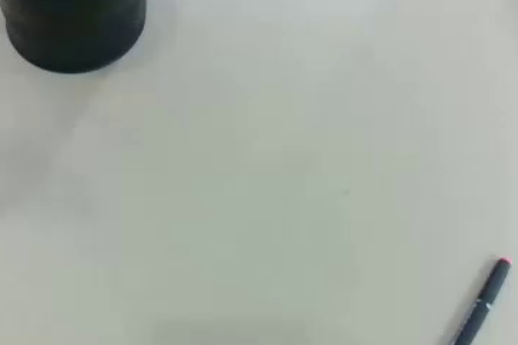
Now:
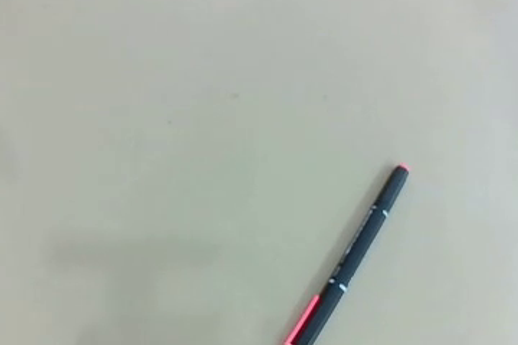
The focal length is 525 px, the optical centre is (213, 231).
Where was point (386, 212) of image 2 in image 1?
[489, 304]
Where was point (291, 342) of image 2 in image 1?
out of view
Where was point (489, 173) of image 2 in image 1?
out of view
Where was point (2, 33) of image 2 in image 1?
[122, 128]
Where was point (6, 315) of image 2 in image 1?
out of view
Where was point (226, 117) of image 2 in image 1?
[338, 214]
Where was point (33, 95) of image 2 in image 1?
[153, 190]
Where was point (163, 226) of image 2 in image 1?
[276, 320]
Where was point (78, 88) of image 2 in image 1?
[196, 184]
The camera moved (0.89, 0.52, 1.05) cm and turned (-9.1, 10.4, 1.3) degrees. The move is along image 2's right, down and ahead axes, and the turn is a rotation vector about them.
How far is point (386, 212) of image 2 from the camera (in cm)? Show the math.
Match in image 1: (489, 304)
Lens distortion: too large to triangulate
Depth ≈ 30.0 cm
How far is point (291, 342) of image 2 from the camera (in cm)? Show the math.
Match in image 1: out of view, so can't triangulate
Depth ≈ 28.3 cm
